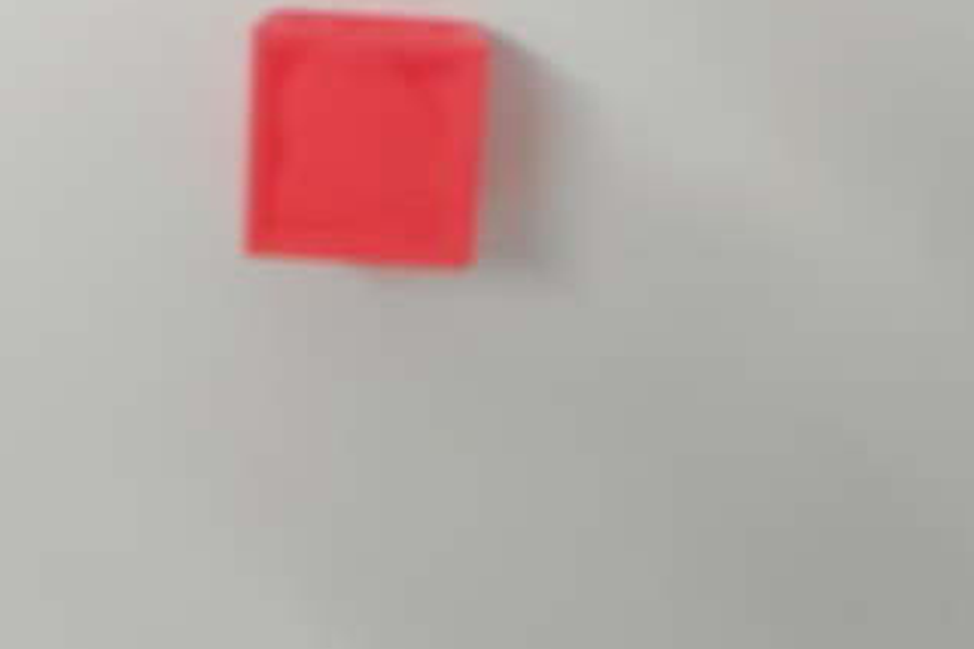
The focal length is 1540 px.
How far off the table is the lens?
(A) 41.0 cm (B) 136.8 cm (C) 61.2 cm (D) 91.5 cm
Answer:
A
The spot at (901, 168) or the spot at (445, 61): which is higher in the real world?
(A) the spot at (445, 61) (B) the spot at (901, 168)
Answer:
A
